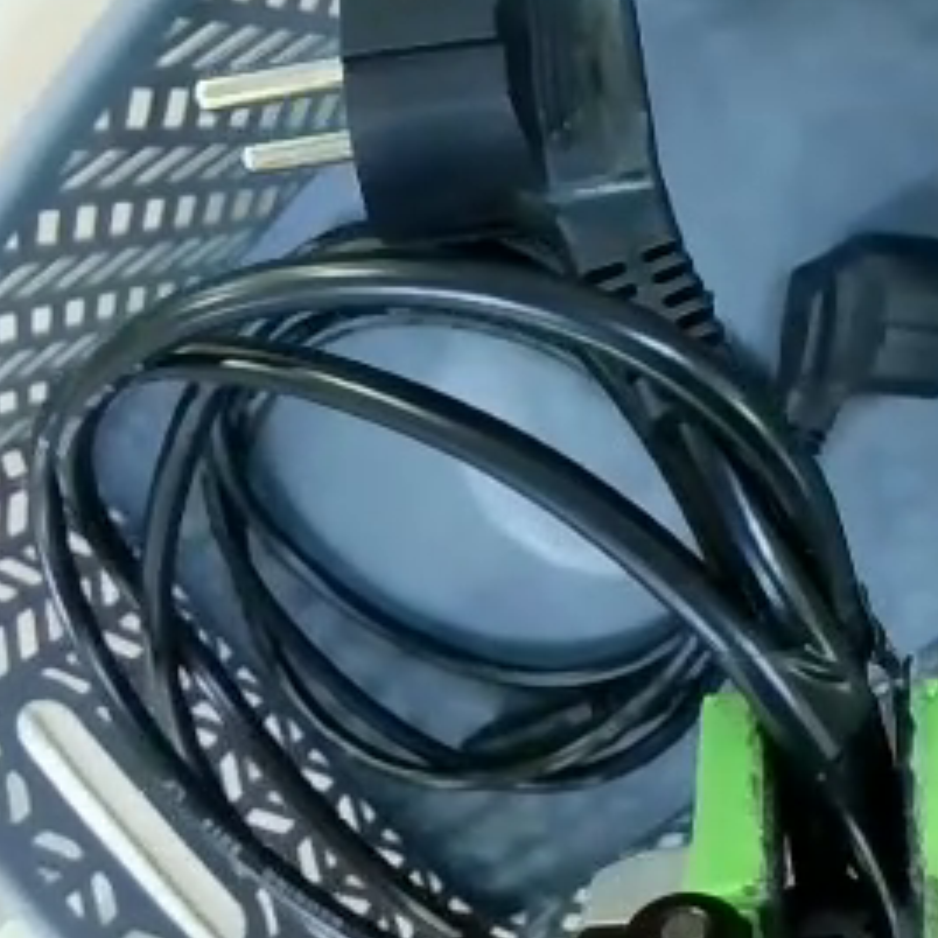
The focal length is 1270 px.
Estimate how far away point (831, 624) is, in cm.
13.1
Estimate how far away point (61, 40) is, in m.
0.35
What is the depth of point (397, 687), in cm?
36.6
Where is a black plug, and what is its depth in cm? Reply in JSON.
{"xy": [880, 320], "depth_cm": 26.6}
